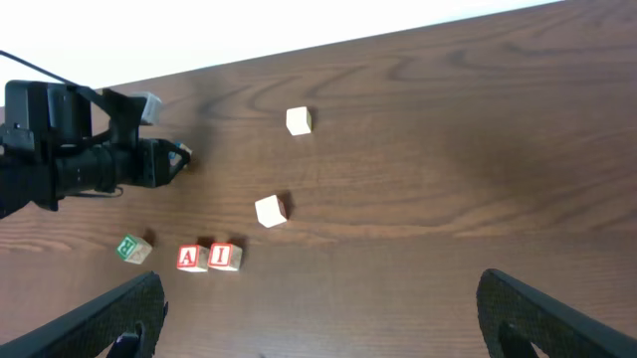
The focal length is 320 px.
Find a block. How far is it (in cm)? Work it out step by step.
Position in the image: (193, 253)
Opposite edges: (178, 256), (207, 260)
Span in pixels = sqrt((207 - 178)^2 + (260 - 256)^2) = 29 px
Physical span: about 3.9 cm
Depth = focal length * physical span / span in pixels = 320 * 3.9 / 29 = 43.0 cm
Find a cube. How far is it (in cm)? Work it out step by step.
Position in the image: (271, 210)
Opposite edges: (265, 197), (274, 225)
Span in pixels = sqrt((274 - 265)^2 + (225 - 197)^2) = 29 px
Physical span: about 4.0 cm
Depth = focal length * physical span / span in pixels = 320 * 4.0 / 29 = 44.1 cm
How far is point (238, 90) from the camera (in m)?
0.577
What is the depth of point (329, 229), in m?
0.428
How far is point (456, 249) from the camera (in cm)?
37.7
